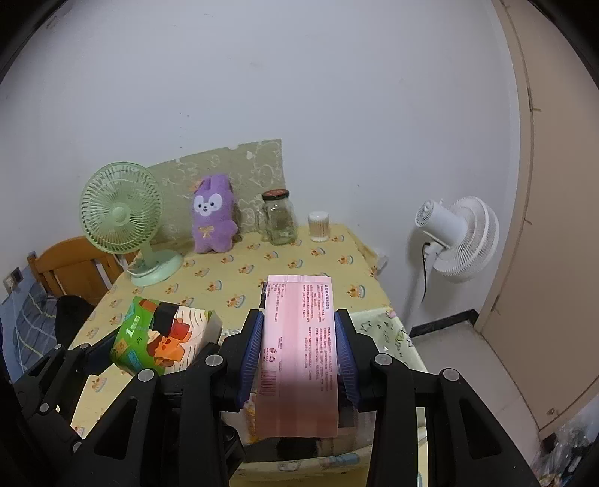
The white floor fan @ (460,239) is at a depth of 573 mm.
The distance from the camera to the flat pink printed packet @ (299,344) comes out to 110 mm.
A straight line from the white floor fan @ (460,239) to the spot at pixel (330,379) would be 684 mm long.
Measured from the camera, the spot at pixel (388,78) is 512 mm away.
